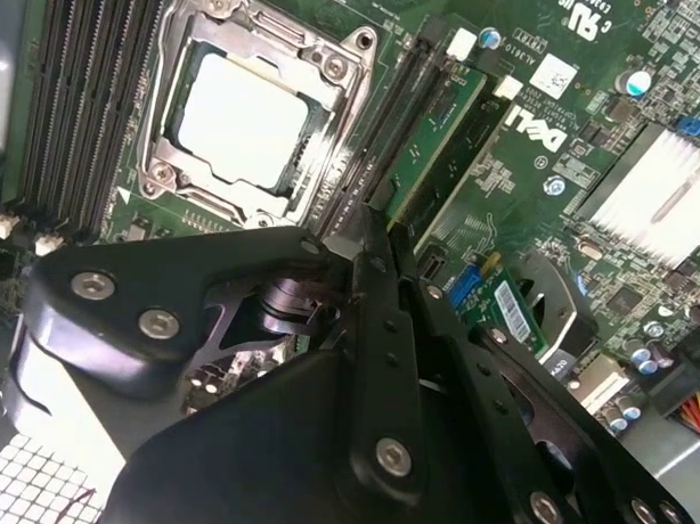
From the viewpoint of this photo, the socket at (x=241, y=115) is 0.171 m away.
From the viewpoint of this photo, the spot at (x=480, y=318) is 0.175 m away.
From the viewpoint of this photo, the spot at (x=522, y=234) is 0.192 m away.
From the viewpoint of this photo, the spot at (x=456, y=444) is 0.081 m away.
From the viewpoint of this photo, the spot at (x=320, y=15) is 0.160 m away.
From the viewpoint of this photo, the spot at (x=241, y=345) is 0.104 m away.
